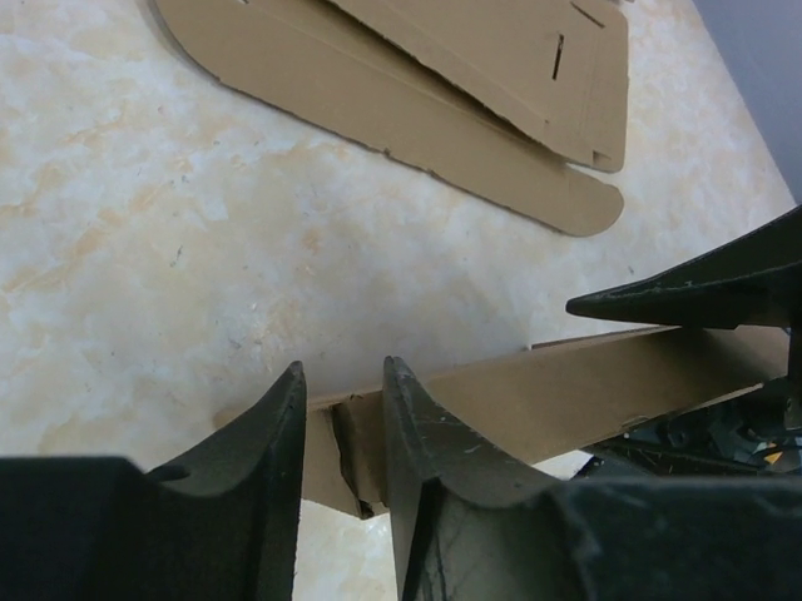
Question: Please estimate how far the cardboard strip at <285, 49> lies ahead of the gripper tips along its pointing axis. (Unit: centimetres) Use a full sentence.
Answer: The gripper's remaining advance to be level with the cardboard strip at <285, 49> is 23.4 centimetres.

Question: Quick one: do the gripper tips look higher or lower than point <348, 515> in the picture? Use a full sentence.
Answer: The gripper tips are higher in the picture.

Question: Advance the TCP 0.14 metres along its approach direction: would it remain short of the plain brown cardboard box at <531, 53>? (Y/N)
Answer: Y

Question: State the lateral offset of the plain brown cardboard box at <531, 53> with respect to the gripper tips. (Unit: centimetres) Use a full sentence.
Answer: Compared with the fingertips, the plain brown cardboard box at <531, 53> sits off to the side by 13.8 centimetres to the right.

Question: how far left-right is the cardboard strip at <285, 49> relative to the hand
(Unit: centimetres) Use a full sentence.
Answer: To line the gripper up with the cardboard strip at <285, 49>, it needs to move 3.7 centimetres to the left.

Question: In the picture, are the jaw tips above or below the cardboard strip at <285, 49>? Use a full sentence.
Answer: The jaw tips appear below the cardboard strip at <285, 49> in the picture.

